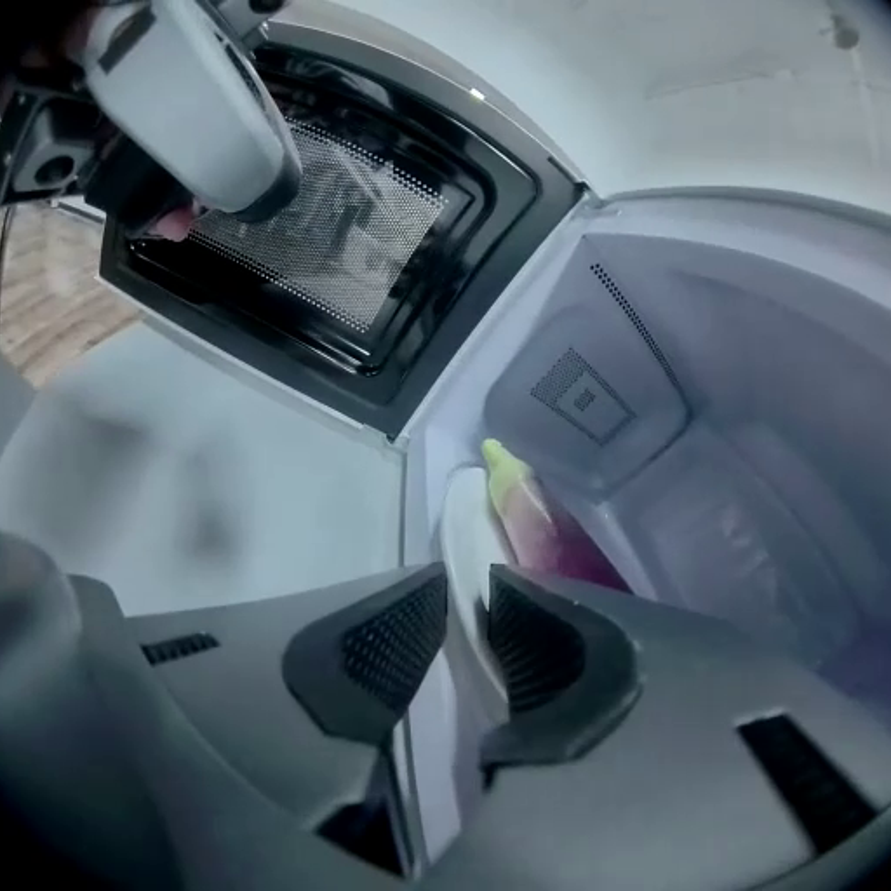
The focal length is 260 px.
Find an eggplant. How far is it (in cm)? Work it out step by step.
Location: (535, 514)
Opposite edges: (513, 552), (563, 509)
Size in the image = √((563 − 513)² + (552 − 509)²) = 66 px
Actual size ≈ 3.7 cm
Depth = focal length × actual size / size in the image = 260 × 3.7 / 66 = 14.6 cm
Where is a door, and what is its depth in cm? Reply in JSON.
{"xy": [322, 216], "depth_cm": 12.9}
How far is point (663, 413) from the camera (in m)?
0.259
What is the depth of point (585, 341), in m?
0.201
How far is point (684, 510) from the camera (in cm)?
24.7
